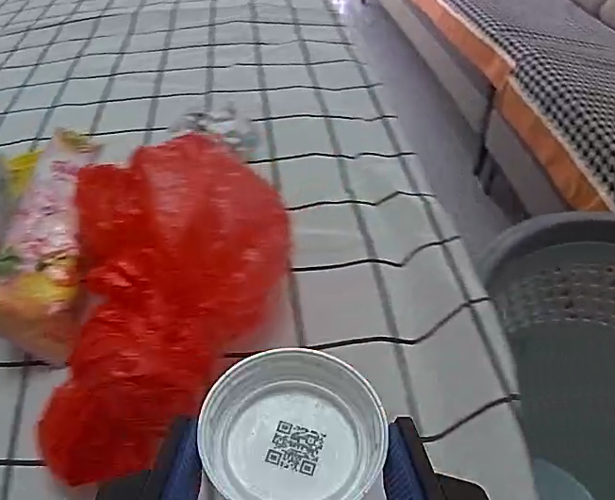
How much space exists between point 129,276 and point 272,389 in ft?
0.248

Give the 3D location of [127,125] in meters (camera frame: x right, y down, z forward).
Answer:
(-0.118, -0.083, 0.365)

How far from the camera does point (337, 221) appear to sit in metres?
0.294

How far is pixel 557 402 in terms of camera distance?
43.8 cm

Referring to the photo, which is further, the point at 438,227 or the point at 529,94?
the point at 529,94

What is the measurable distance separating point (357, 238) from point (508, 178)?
1.228 meters

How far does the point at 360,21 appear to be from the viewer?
2.633 m

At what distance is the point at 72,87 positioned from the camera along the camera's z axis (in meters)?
0.413

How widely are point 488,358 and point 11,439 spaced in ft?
0.604

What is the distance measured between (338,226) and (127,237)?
0.416ft

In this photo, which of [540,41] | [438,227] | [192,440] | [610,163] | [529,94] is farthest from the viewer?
[540,41]

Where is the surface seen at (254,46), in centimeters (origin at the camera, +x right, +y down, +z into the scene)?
(-4.4, -17.2, 46.8)

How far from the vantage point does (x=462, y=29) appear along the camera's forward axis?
147.9 centimetres

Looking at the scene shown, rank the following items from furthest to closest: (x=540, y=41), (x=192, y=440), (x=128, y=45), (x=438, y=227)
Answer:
(x=540, y=41) → (x=128, y=45) → (x=438, y=227) → (x=192, y=440)

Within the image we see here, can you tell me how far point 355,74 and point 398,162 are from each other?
0.413 feet

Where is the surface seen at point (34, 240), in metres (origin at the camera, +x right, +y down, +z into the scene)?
(-0.118, -0.006, 0.232)

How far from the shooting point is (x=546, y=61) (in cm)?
121.2

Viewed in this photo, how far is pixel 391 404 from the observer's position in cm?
21.4

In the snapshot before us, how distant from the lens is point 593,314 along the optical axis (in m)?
0.392

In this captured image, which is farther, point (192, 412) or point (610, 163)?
point (610, 163)

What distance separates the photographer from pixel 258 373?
13.0cm

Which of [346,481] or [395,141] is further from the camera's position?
[395,141]

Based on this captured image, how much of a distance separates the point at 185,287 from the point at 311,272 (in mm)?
88
